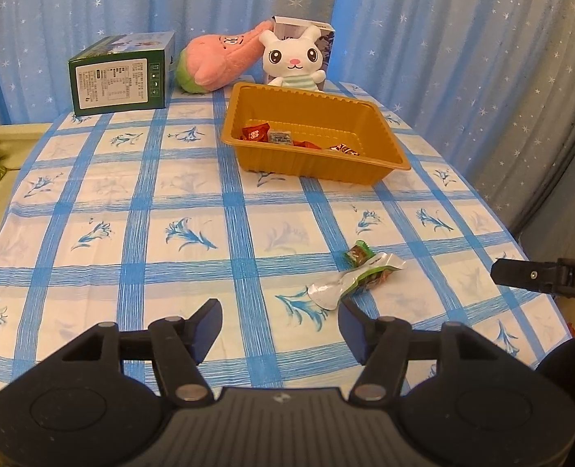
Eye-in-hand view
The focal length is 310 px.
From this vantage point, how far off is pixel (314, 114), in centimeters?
~54.1 centimeters
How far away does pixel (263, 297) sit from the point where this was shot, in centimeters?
~30.0 centimeters
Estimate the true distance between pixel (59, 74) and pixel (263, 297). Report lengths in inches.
~43.9 inches
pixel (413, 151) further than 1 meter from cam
no
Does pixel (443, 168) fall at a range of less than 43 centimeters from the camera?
no
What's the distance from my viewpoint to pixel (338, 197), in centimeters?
~43.0 centimeters
